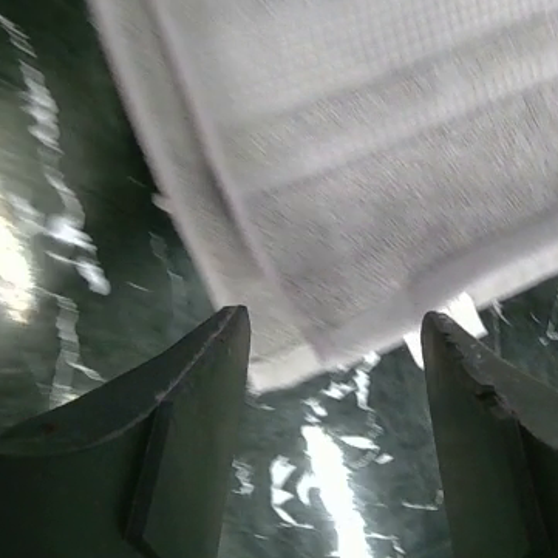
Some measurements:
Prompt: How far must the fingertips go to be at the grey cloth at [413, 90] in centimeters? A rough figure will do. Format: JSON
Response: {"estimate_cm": 10}

